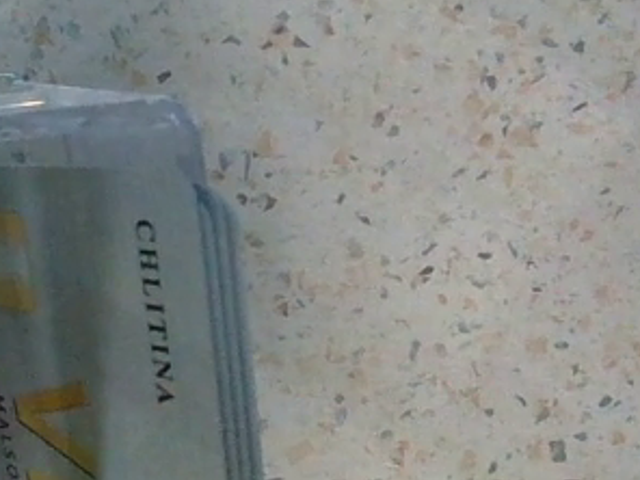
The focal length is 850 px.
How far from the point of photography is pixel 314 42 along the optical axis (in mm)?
140

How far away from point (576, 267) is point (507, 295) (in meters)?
0.013

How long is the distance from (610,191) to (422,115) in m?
0.037

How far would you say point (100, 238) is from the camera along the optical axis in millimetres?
78

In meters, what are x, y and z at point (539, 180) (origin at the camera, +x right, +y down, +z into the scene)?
(0.037, -0.010, 0.154)

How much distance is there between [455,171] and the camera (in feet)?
0.493

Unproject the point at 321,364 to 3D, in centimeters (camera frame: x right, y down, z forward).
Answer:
(0.0, 2.2, 15.3)

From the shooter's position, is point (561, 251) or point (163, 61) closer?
point (163, 61)

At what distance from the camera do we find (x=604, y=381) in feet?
0.546

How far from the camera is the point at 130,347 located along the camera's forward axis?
0.079 m

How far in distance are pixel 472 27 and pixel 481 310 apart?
1.95 inches

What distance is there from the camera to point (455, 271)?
15.5 centimetres

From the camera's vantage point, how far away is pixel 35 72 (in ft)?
0.428

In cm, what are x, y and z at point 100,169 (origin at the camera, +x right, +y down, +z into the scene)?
(-2.0, -0.6, 7.6)

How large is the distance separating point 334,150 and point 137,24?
3.9 cm

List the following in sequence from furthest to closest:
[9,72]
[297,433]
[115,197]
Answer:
1. [297,433]
2. [9,72]
3. [115,197]

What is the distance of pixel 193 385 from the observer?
0.250 feet

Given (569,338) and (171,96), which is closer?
(171,96)

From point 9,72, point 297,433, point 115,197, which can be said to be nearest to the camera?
point 115,197

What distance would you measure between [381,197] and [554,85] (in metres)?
0.035

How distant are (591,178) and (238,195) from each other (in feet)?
0.203

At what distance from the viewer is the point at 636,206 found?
0.159 metres
